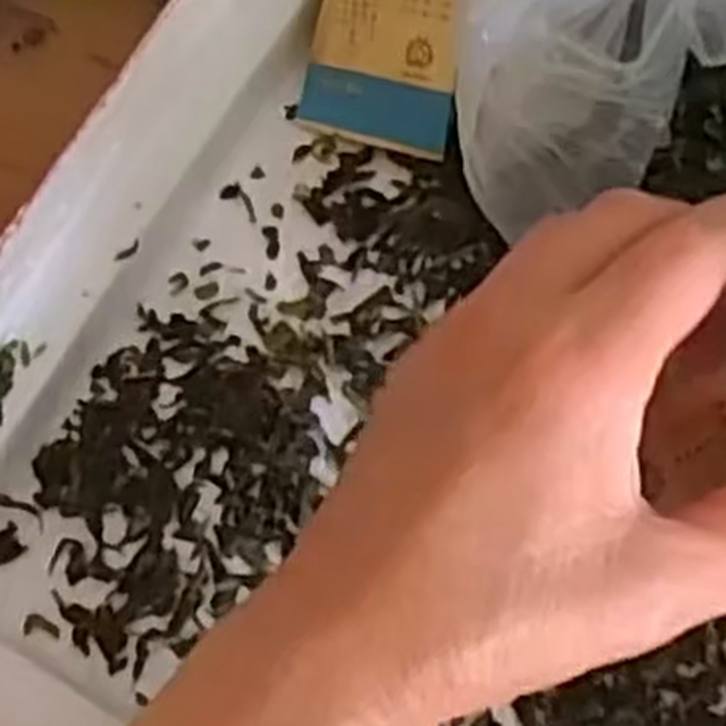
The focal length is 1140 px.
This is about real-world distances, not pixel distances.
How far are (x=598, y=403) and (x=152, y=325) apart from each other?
159mm

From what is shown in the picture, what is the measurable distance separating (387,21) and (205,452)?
0.140 m

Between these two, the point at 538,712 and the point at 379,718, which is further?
the point at 538,712

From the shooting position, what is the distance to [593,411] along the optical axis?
22.9 cm

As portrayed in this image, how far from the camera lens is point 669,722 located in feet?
0.954

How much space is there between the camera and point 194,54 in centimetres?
34.7

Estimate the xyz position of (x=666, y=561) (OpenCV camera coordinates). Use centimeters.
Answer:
(6.0, 3.9, 23.3)

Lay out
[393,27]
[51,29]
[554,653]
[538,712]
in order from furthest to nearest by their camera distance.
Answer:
[51,29]
[393,27]
[538,712]
[554,653]

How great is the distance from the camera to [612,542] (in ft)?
0.759

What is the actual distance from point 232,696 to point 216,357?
12.2 centimetres

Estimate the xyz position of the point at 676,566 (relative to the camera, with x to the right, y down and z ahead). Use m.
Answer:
(0.062, 0.040, 0.234)

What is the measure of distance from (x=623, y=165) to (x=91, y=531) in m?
0.177

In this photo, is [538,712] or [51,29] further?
[51,29]

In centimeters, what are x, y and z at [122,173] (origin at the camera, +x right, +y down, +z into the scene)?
(-7.1, -5.6, 33.0)

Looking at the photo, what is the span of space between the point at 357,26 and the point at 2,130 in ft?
0.453

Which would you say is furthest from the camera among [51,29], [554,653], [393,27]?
[51,29]

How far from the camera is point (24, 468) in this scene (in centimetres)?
32.1

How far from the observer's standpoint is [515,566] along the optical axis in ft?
0.750

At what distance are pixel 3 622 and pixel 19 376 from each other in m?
0.066

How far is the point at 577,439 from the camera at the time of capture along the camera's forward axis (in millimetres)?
229

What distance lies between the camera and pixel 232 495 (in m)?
0.323

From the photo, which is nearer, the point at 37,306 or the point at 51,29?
the point at 37,306

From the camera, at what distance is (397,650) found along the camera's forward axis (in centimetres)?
22.8
